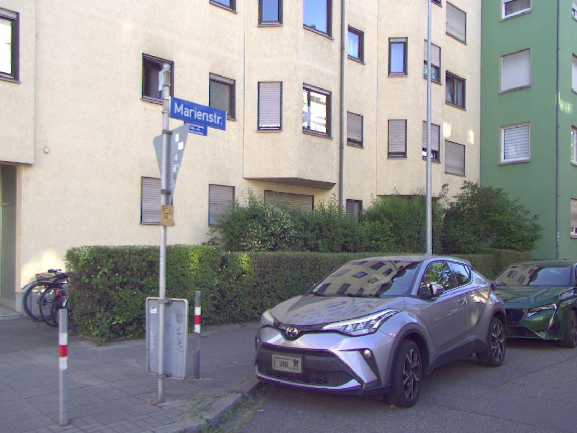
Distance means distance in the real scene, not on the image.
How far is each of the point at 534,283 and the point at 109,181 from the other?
8.56 m

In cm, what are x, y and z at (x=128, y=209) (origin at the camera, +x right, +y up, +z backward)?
(-359, 14, -1124)

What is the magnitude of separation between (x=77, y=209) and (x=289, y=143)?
575cm

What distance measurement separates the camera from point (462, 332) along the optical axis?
6597 mm

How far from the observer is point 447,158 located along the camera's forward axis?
21920 mm

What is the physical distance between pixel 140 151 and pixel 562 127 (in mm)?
18418

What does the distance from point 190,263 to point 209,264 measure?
45 centimetres

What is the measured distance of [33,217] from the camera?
384 inches

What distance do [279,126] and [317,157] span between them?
1419 millimetres

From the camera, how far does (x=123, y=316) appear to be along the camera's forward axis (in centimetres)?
774

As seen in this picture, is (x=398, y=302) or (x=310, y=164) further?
(x=310, y=164)

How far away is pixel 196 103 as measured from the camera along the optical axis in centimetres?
526

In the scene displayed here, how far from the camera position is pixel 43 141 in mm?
9906

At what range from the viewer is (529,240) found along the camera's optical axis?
71.6 feet

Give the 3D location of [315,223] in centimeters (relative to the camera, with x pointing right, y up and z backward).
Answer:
(67, -18, -1332)

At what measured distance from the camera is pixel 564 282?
372 inches

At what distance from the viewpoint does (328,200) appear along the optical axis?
1336 centimetres

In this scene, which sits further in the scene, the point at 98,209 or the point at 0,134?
the point at 98,209

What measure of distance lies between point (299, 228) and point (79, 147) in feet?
17.4

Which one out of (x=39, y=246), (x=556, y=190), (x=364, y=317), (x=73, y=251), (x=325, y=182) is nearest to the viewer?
(x=364, y=317)

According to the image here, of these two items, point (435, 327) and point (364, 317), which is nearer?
point (364, 317)

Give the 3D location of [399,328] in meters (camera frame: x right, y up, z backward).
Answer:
(1.21, -1.18, -5.70)

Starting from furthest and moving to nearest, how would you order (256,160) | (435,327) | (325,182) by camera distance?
(325,182), (256,160), (435,327)
